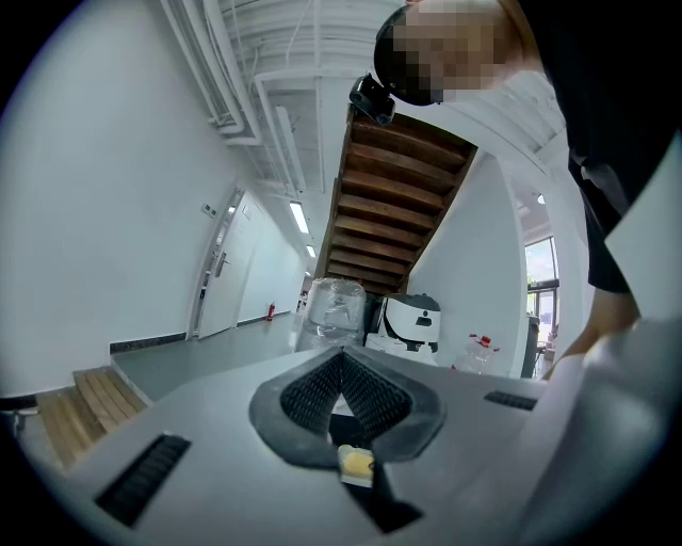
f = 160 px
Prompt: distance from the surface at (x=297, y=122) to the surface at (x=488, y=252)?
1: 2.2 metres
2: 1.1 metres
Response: 1

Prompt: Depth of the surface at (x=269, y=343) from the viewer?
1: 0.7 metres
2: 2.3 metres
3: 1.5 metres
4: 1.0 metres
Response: 2

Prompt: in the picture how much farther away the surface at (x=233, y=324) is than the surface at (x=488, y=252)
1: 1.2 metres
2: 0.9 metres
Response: 1

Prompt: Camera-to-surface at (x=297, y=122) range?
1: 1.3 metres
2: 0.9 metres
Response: 1

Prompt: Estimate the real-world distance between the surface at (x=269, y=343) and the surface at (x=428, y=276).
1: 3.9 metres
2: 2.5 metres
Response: 2

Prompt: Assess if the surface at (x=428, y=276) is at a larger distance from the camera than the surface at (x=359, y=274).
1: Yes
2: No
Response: 2

